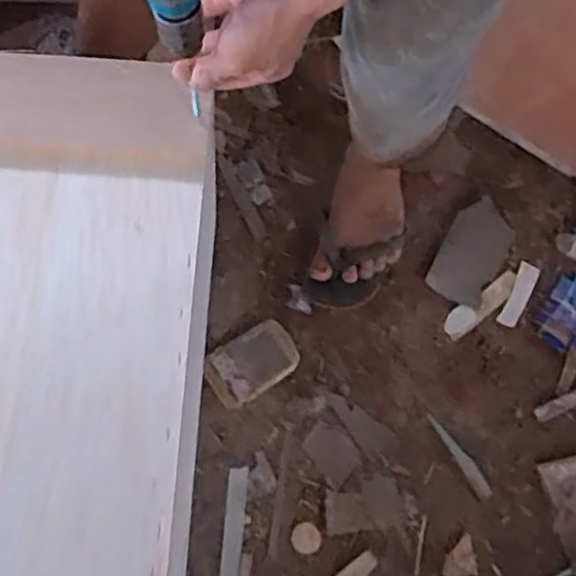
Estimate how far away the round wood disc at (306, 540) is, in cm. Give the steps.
Endpoints: (306, 521), (306, 556)
Real span ≈ 4.4 cm
Span in pixels = 556 − 521 = 35 px
Focal length ≈ 720 px
Distance from the camera = focal length × real span ÷ span in pixels = 720 × 4.4 ÷ 35 = 90.5 cm
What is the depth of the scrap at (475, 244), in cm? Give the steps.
Endpoints: (492, 201), (439, 295)
Real span ≈ 15.3 cm
Span in pixels = √((492 − 439)² + (295 − 201)²) = 108 px
Distance from the camera = focal length × real span ÷ span in pixels = 720 × 15.3 ÷ 108 = 102.0 cm
